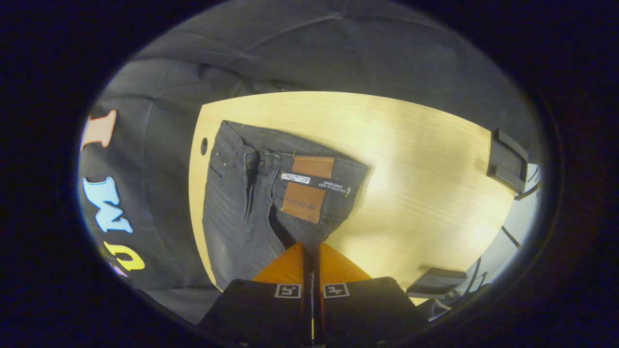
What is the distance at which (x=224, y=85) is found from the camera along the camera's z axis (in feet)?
1.616

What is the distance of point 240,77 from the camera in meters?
0.518

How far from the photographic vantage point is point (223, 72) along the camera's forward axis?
44.4cm

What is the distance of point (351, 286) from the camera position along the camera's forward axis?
0.060 m

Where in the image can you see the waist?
[266, 143]

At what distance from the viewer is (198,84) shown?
0.390 m

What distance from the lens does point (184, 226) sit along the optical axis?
0.518 m
